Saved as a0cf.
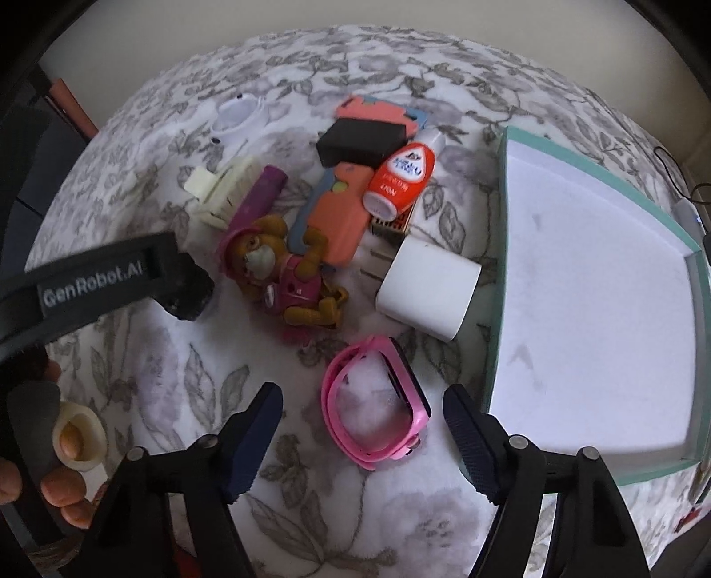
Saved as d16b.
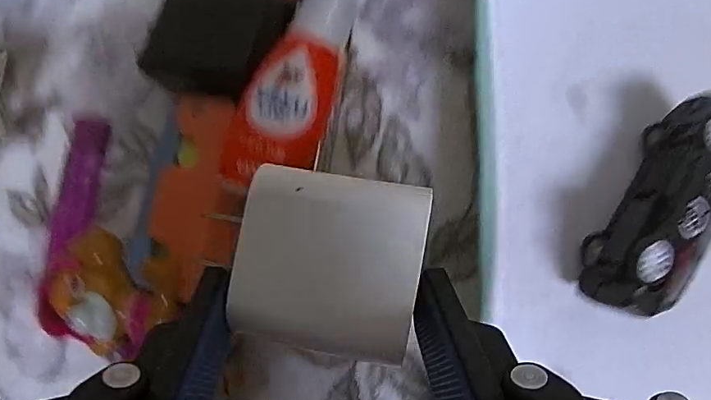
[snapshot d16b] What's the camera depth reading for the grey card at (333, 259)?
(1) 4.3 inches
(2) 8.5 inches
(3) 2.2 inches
(1) 4.3 inches
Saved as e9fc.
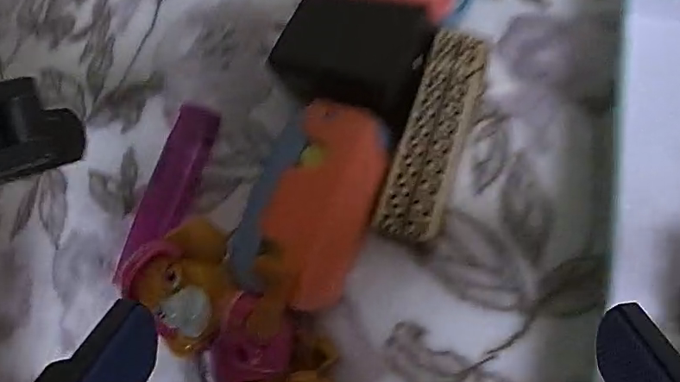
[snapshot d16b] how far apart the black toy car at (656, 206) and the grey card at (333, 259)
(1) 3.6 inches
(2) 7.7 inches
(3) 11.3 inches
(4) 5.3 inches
(1) 3.6 inches
